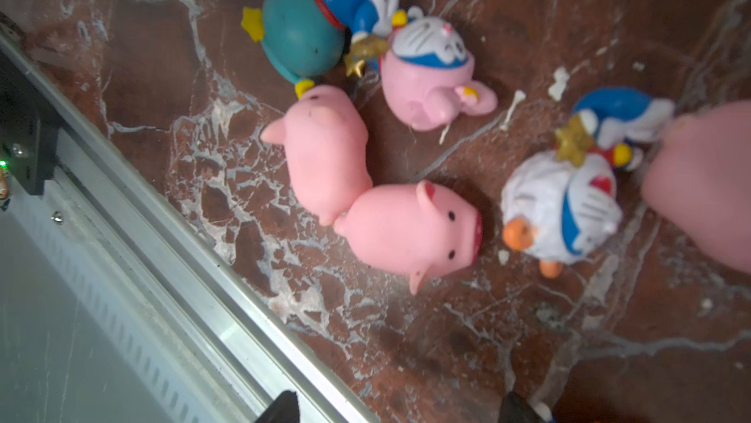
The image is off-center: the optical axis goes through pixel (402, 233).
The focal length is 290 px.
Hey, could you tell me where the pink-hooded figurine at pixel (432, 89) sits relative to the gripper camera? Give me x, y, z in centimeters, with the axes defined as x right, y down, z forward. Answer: [1.1, -4.1, 8.2]
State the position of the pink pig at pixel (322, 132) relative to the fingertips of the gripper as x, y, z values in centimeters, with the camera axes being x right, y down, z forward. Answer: [-2.4, -8.6, 0.6]
